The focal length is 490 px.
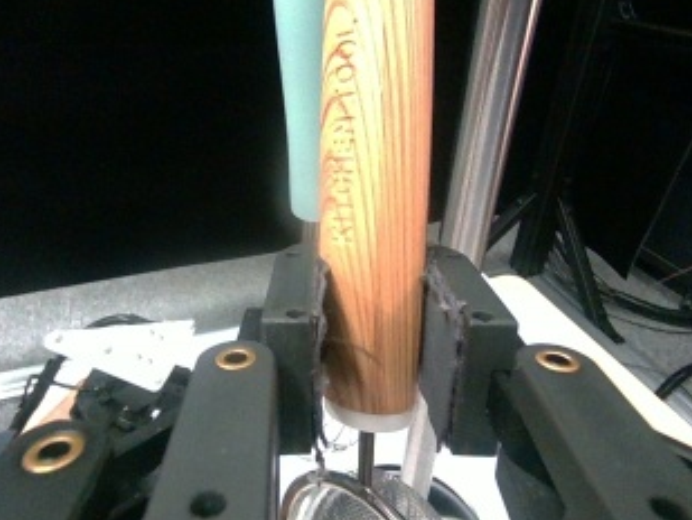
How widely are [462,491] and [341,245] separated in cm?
35.5

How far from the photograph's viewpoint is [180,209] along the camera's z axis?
1.241 metres

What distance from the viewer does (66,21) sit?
0.903 m

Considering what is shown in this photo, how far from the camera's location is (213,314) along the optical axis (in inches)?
52.84

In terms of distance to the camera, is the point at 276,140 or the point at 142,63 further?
the point at 276,140

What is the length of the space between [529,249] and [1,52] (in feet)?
4.821

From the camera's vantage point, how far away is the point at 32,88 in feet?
3.110

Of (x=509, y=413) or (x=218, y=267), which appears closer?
(x=509, y=413)

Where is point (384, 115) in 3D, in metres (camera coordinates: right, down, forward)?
(0.007, -0.027, 0.091)

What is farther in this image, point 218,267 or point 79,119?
point 218,267

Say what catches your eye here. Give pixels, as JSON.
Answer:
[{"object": "teal handle", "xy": [298, 104]}]

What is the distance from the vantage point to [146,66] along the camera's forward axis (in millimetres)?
1002

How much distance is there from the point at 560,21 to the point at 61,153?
123.3 cm

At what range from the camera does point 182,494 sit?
47 millimetres

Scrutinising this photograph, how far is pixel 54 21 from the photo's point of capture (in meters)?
0.896

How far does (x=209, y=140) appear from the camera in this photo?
3.787 ft

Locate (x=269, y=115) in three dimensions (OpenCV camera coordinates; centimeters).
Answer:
(-18.6, -35.1, 117.5)

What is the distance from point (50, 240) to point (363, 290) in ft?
4.265
